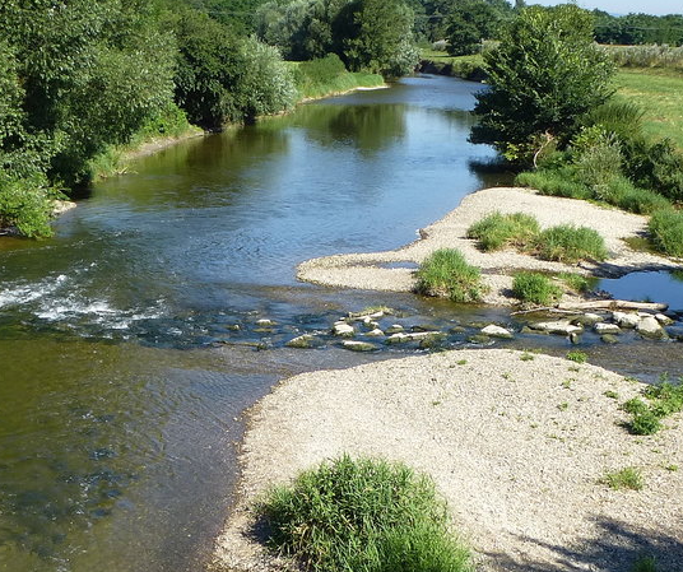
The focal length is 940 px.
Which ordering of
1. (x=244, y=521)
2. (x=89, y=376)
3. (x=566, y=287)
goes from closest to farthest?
(x=244, y=521) → (x=89, y=376) → (x=566, y=287)

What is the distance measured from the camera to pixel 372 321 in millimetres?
23967

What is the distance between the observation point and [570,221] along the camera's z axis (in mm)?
36060

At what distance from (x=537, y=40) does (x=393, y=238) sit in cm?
2127

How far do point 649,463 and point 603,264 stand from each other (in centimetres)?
1690

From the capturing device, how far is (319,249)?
107 feet

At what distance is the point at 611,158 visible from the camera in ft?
144

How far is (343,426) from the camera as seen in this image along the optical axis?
1645cm

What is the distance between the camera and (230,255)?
30.6 metres

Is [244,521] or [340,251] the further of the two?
[340,251]

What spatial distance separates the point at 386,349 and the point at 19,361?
8.35 m

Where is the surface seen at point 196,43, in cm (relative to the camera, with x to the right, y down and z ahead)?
(-992, -1643, 6381)

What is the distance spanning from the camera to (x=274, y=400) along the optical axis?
59.4ft

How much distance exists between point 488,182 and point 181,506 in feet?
121

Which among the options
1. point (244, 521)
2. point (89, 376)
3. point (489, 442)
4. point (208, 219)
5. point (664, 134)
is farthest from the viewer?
point (664, 134)

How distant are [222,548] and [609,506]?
5517mm

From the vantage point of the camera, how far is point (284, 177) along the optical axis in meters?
47.0

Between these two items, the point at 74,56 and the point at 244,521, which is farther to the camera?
the point at 74,56

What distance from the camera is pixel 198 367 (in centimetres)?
2000

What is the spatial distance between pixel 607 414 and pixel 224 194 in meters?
27.0

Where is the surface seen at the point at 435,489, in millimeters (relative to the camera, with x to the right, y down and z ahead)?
(1280, 2863, 13294)

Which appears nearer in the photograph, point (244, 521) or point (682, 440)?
point (244, 521)

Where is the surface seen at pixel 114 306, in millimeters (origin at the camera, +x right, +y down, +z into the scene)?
(-5980, 528, 24052)
